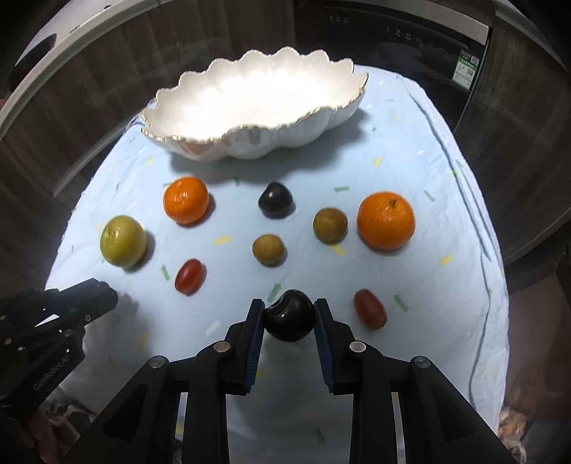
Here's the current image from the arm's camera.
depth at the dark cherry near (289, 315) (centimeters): 11
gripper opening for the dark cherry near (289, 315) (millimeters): 27
